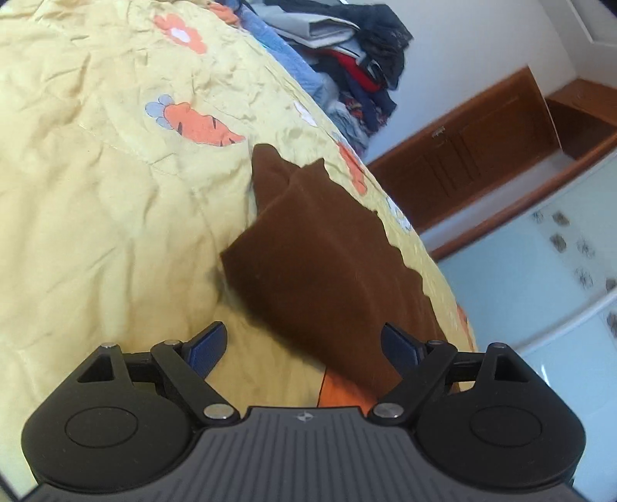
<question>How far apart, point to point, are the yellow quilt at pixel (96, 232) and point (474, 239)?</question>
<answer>Around 1675 millimetres.</answer>
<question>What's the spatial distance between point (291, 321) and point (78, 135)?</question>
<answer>It comes to 170 millimetres.</answer>
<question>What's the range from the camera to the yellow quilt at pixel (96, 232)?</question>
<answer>110 millimetres from the camera.</answer>
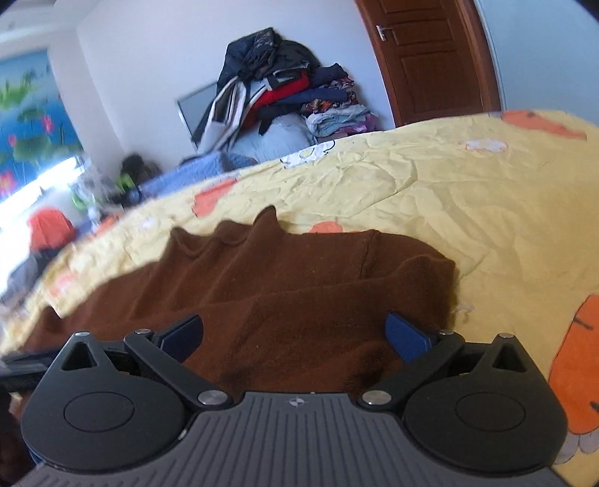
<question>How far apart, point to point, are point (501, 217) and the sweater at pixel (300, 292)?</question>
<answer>Around 156 millimetres.</answer>
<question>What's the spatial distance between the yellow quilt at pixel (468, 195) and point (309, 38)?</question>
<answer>It comes to 2092 millimetres.</answer>
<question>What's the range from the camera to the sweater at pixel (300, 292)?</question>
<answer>167 millimetres from the camera.</answer>
